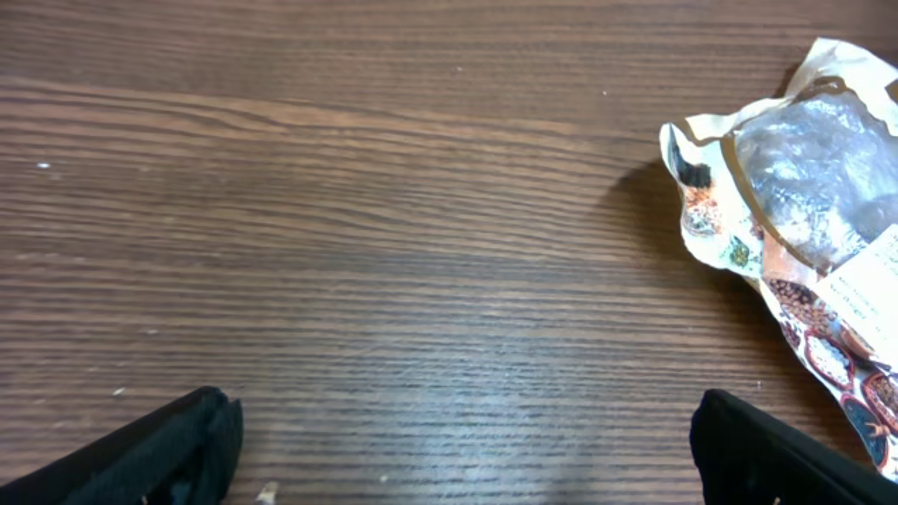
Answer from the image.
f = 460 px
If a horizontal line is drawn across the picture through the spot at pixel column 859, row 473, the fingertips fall above it.
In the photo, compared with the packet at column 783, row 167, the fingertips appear lower.
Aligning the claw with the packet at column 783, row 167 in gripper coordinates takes 12.9 centimetres right and 2.6 centimetres up.
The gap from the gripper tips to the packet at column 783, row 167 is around 16.6 centimetres.
